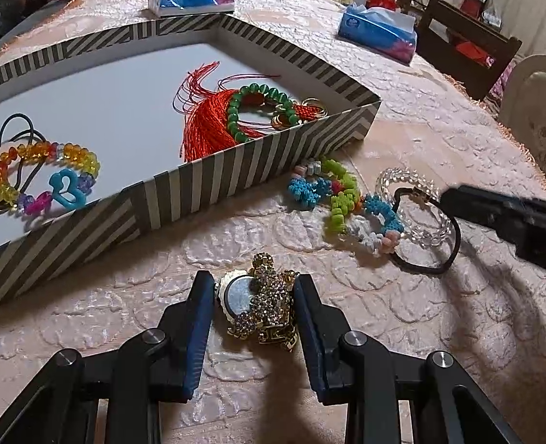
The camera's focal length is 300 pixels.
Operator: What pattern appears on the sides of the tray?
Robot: The sides of the tray have a pattern of dark and light stripes.
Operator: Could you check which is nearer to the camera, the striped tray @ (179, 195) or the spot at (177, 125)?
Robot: the striped tray @ (179, 195)
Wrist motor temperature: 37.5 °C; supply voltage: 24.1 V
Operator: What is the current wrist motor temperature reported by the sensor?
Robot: The wrist motor temperature is 37.5 °C.
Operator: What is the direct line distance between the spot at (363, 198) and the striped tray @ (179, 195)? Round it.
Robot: 4 in
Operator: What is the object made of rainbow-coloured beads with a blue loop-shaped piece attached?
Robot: It is a beaded bracelet.
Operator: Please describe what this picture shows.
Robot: The picture shows dark gripper fingers around a small sparkling item on a cloth-covered table, with several pieces of beaded jewellery and other items nearby.
